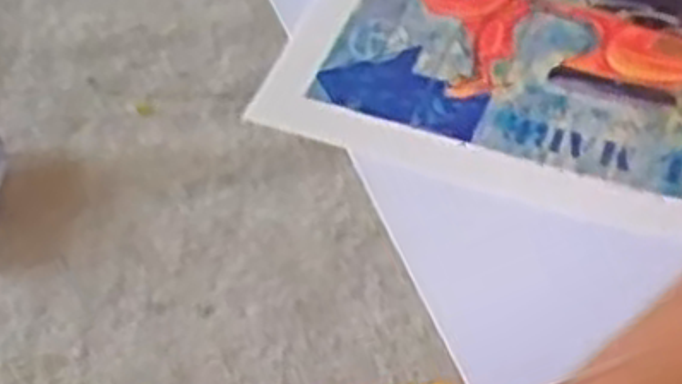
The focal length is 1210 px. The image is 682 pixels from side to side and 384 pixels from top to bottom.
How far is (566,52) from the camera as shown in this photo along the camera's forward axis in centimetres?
38.8

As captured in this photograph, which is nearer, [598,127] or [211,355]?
[211,355]

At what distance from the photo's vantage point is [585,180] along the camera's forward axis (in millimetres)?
359

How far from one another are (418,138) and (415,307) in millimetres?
59

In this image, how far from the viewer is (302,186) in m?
0.367

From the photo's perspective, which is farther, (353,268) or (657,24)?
(657,24)

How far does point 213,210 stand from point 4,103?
8.3 cm

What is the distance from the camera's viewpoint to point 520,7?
1.322 ft

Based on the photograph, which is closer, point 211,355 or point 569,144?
point 211,355

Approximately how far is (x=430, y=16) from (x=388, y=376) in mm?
133

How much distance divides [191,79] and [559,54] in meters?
0.119

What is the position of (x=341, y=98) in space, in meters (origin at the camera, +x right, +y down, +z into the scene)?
(0.000, -0.029, 0.382)

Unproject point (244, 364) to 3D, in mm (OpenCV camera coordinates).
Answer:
(-26, 47, 329)

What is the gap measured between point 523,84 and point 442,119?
30 millimetres

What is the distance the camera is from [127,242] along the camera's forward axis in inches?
14.12

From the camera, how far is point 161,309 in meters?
0.344

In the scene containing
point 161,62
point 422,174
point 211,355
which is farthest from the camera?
point 161,62

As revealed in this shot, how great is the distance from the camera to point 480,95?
38.0cm

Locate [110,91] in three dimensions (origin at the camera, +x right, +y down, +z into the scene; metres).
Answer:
(-0.074, -0.032, 0.394)

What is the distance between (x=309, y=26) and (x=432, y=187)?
76mm

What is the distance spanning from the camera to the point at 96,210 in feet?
1.202

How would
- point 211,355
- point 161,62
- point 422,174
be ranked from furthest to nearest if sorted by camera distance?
point 161,62, point 422,174, point 211,355

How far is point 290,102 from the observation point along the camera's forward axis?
15.04 inches
